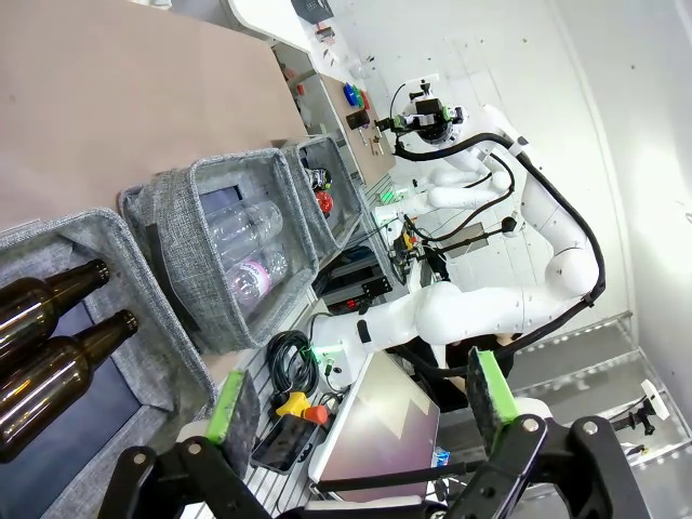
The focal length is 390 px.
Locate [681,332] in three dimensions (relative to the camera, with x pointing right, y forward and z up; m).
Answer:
(2.718, 2.313, -0.544)

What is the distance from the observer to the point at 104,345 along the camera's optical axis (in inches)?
11.25

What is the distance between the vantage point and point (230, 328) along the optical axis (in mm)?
407

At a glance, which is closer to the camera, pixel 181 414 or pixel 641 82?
pixel 181 414

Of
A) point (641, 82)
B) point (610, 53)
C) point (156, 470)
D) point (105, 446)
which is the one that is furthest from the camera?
point (610, 53)

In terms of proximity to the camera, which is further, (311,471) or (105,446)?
(311,471)

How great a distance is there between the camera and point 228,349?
0.43m

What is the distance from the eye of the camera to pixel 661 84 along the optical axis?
5.758 ft

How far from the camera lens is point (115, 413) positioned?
313 millimetres

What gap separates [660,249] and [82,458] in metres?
3.51

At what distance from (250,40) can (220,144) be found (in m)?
0.43

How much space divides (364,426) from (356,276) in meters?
1.58

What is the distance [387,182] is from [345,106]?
74.0cm

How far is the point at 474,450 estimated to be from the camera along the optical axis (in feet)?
10.31

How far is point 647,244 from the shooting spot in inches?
103.26

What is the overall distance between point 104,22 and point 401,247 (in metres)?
2.06

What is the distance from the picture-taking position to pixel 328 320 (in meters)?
1.01

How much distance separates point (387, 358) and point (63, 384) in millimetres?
1129

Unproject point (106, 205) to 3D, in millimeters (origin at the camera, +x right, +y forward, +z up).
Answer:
(-270, 382, 67)

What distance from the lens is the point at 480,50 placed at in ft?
9.13

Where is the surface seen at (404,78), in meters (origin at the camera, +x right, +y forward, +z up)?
(0.486, 3.004, 1.561)

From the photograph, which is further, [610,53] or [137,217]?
[610,53]

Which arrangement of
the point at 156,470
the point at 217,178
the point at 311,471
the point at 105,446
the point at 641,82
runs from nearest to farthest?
1. the point at 156,470
2. the point at 105,446
3. the point at 217,178
4. the point at 311,471
5. the point at 641,82
